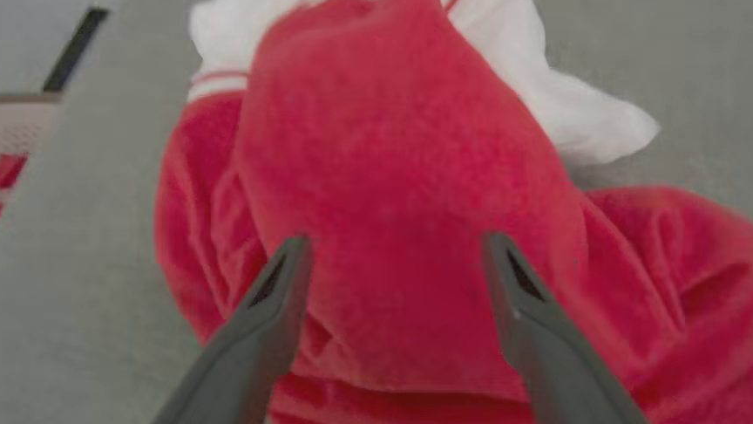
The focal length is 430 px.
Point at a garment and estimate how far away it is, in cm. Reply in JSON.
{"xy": [389, 167], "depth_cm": 13.0}
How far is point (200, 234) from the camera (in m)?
0.169
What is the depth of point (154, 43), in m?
0.267
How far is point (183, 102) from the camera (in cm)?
24.0
